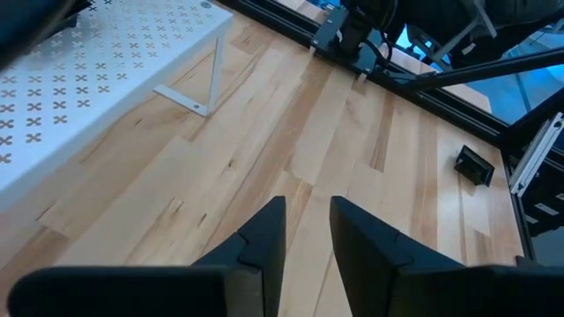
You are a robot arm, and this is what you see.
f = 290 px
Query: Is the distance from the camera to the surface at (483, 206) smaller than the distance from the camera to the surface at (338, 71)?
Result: Yes
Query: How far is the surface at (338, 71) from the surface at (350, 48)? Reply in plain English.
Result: Measured point to point, the surface at (338, 71) and the surface at (350, 48) are 0.045 m apart.
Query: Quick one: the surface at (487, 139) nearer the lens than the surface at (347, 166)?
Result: No
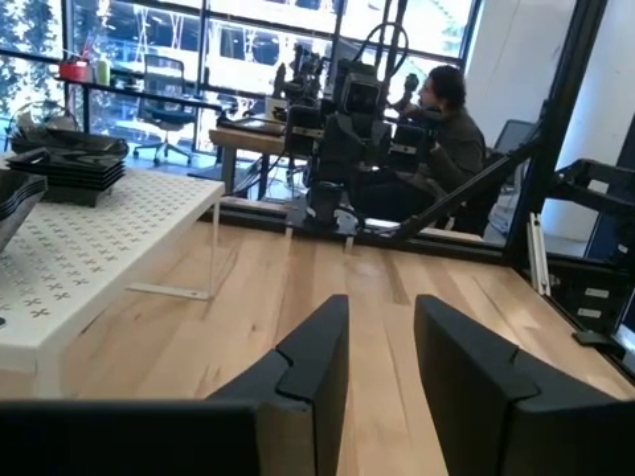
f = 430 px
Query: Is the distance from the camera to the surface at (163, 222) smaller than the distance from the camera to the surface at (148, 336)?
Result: Yes
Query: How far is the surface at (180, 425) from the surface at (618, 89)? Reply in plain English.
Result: Measured point to point, the surface at (180, 425) and the surface at (618, 89) are 3.721 m apart.
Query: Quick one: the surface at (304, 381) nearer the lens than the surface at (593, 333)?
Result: Yes
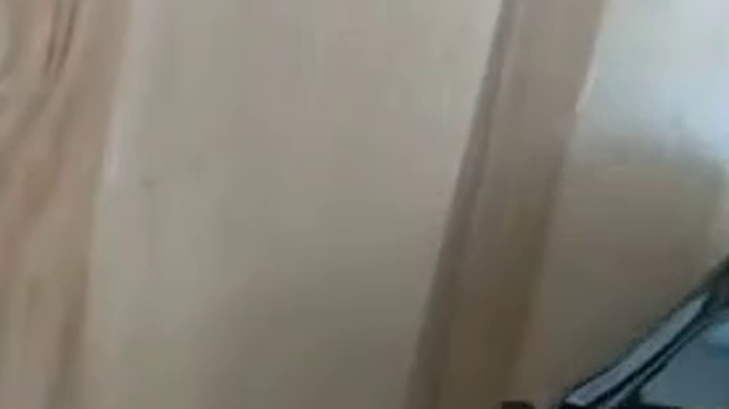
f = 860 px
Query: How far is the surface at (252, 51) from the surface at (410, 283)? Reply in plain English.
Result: Measured point to point, the surface at (252, 51) and the surface at (410, 283) are 0.037 m apart.
